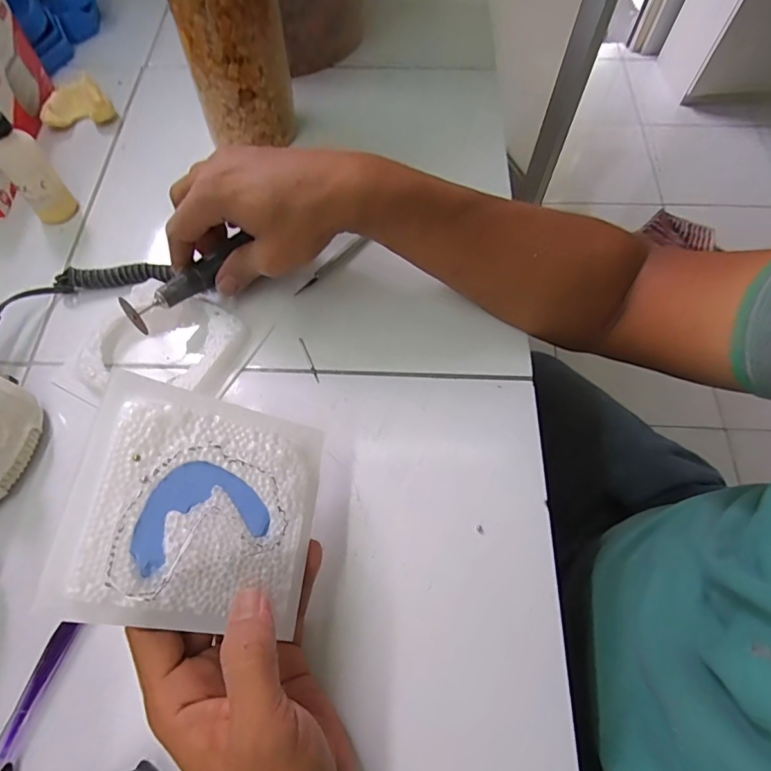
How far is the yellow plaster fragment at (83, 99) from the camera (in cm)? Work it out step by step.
Endpoints: (40, 114), (117, 114)
True size ≈ 7.9 cm
Apparent size = 117 − 40 = 77 px
Focal length ≈ 460 px
Distance = focal length × true size ÷ apparent size = 460 × 7.9 ÷ 77 = 47.2 cm
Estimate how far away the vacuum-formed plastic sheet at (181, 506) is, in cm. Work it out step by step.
Endpoints: (71, 492), (305, 563)
True size ≈ 13.0 cm
Apparent size = √((305 − 71)² + (563 − 492)²) = 245 px
Distance = focal length × true size ÷ apparent size = 460 × 13.0 ÷ 245 = 24.4 cm
